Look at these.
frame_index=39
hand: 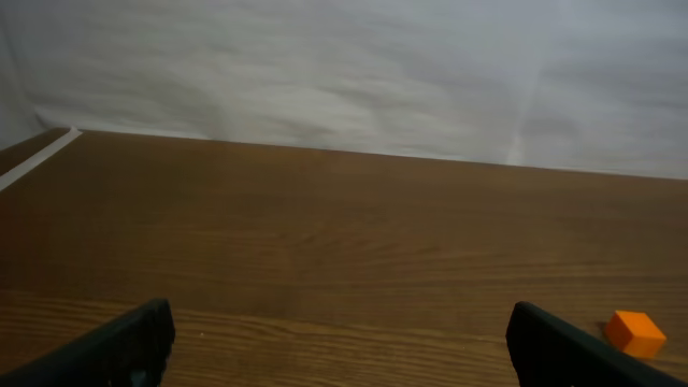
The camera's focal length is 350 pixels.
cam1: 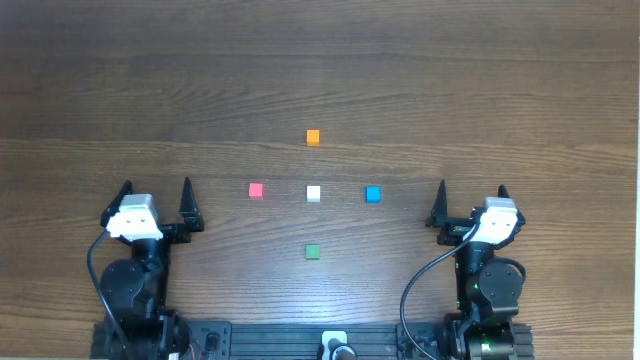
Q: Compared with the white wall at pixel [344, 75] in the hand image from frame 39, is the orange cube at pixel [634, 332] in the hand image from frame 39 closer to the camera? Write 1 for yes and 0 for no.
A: 1
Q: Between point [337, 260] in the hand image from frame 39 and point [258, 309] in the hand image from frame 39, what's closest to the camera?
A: Point [258, 309] in the hand image from frame 39
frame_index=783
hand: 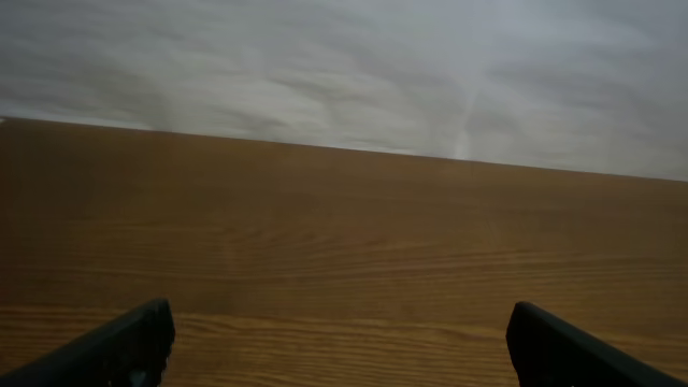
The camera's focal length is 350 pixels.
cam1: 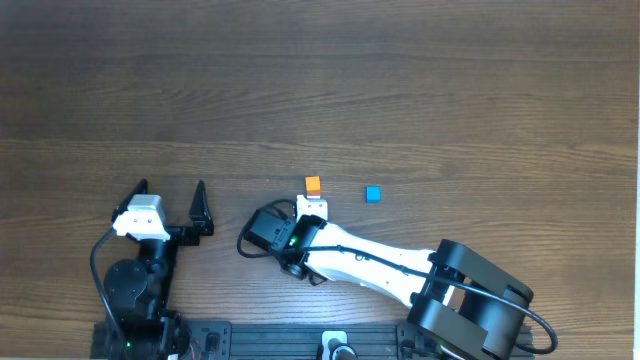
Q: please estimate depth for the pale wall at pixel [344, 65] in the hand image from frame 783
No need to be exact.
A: 57 centimetres
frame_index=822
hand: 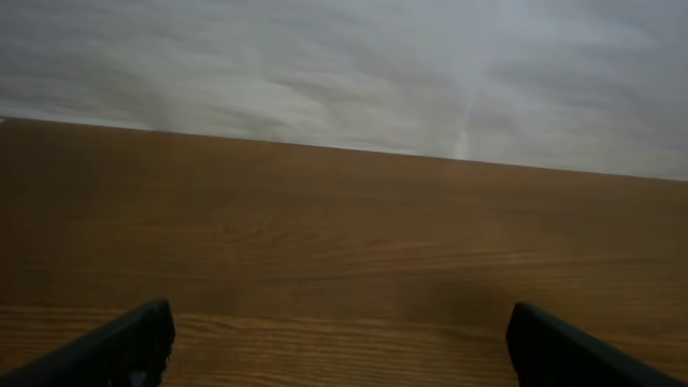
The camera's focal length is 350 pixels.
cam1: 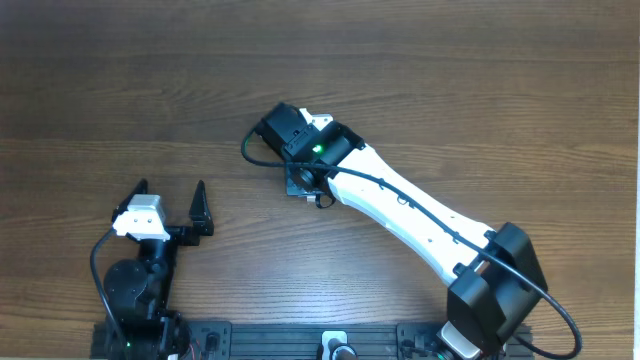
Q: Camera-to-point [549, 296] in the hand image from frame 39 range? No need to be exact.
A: 35 centimetres
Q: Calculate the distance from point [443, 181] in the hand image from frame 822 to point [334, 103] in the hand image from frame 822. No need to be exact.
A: 23 centimetres
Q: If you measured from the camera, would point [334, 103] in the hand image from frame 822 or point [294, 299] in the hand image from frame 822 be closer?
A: Point [294, 299] in the hand image from frame 822
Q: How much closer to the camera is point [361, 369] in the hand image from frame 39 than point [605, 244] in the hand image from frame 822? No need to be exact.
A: 19 centimetres
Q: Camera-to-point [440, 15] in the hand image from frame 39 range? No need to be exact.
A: 52 centimetres
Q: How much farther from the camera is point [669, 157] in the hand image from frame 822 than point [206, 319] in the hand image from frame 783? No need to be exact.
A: 37 centimetres
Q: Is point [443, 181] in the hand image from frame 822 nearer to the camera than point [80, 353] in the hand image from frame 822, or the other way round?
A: Point [80, 353] in the hand image from frame 822
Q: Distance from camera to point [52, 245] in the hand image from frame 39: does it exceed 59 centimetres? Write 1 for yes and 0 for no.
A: 0
